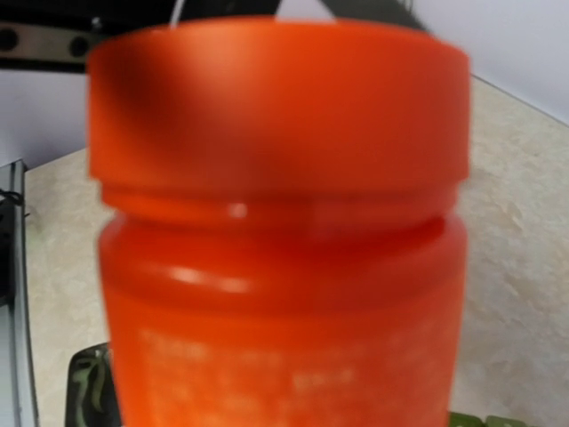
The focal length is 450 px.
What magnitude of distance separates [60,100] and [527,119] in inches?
27.30

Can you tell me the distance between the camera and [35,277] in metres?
0.466

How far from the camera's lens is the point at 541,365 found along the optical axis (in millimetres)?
321

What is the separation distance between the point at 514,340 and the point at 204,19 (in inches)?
13.83

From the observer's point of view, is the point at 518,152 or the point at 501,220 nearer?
the point at 501,220

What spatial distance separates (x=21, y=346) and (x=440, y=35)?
0.814 metres

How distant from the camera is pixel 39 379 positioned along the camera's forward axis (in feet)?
1.202

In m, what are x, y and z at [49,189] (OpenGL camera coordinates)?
(-0.324, 0.034, -0.596)

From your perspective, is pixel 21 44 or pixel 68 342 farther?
pixel 68 342

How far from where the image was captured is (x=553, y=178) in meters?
0.485

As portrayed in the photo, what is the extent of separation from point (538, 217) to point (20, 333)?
0.547 metres

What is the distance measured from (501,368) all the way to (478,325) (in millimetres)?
44

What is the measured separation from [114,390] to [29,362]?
0.110 meters

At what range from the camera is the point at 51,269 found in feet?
1.555

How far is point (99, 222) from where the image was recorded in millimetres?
524

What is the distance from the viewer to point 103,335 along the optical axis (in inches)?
15.63

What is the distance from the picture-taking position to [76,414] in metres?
0.314

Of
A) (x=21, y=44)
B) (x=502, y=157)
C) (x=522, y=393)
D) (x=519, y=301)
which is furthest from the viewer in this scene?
(x=502, y=157)

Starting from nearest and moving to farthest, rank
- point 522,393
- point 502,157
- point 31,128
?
point 522,393
point 502,157
point 31,128

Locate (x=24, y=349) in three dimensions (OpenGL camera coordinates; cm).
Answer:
(-24.6, -13.0, -39.3)

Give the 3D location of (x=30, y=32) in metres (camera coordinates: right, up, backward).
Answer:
(-0.061, 0.044, -0.098)

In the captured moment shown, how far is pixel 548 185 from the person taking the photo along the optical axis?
0.477m

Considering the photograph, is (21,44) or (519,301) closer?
(21,44)
